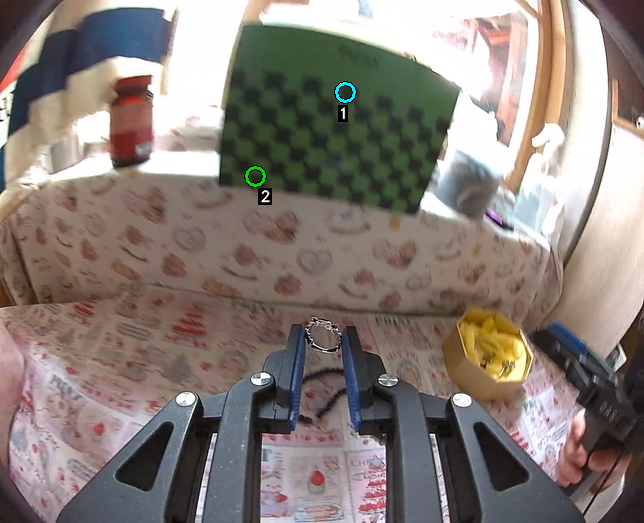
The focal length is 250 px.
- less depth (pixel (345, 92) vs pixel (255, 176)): pixel (345, 92)
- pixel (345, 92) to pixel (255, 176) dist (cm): 9.1
